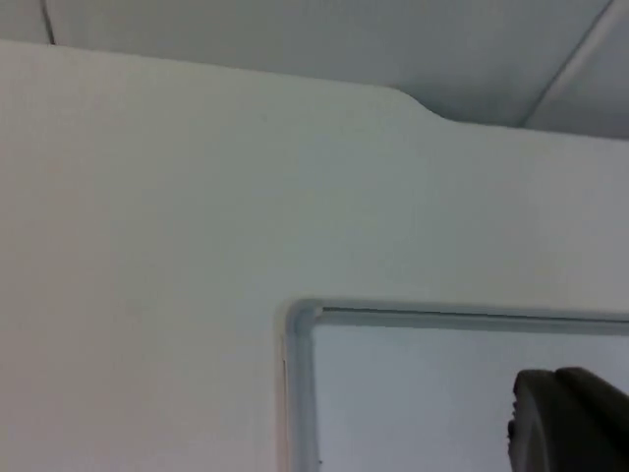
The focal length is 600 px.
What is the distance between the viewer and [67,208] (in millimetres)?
388

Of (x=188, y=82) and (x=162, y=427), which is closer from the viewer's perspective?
(x=162, y=427)

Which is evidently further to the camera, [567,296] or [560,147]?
[560,147]

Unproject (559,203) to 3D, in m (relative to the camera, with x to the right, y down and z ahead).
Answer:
(0.194, -0.035, 0.488)

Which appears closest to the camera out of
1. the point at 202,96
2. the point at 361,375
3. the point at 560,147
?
the point at 361,375

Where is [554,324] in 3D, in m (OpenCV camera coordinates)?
(0.166, 0.055, 0.426)

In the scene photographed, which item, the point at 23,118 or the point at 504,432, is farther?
the point at 23,118

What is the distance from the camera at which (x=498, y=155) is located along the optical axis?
499 millimetres

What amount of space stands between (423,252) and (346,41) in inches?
7.13

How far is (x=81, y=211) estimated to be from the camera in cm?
38.9

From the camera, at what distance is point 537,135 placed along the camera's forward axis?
522 millimetres

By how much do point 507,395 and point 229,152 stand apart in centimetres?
25.3

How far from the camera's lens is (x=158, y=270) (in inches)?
15.02

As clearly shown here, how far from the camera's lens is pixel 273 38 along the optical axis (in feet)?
1.557

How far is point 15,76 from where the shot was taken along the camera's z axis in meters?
0.429

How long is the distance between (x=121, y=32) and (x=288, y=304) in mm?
250

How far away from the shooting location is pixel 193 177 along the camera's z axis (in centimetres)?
42.2

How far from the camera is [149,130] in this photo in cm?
43.3

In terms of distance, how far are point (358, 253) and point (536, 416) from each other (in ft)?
1.051

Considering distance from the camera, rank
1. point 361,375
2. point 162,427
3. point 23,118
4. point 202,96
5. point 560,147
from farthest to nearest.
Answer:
point 560,147 → point 202,96 → point 23,118 → point 361,375 → point 162,427

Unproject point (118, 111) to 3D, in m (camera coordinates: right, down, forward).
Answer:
(-0.143, -0.097, 0.435)

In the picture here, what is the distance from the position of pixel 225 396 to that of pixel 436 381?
13.4cm

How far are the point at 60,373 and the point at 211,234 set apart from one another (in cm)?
12.5
